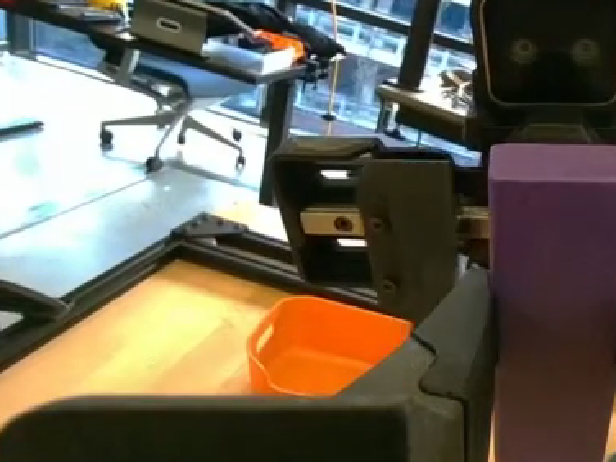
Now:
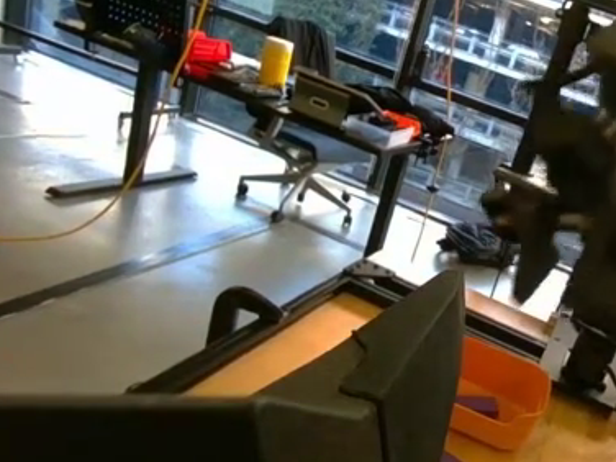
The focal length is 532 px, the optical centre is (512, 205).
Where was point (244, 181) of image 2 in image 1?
[107, 126]
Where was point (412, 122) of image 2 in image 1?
[292, 42]
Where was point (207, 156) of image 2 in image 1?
[55, 100]
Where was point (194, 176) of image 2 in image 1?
[39, 125]
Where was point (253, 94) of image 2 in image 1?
[80, 18]
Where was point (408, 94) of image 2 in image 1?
[292, 12]
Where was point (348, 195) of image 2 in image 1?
[239, 133]
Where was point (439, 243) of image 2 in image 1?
hidden
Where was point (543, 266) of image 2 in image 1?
moved
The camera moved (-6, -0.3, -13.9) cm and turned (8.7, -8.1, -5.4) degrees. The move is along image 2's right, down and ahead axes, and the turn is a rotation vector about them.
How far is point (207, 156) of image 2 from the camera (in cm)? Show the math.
Same point in image 1: (55, 100)
Lens distortion: too large to triangulate
Depth by eye ≈ 356.1 cm
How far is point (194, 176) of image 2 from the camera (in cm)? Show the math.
Same point in image 1: (39, 125)
Lens distortion: too large to triangulate
Depth by eye ≈ 322.1 cm
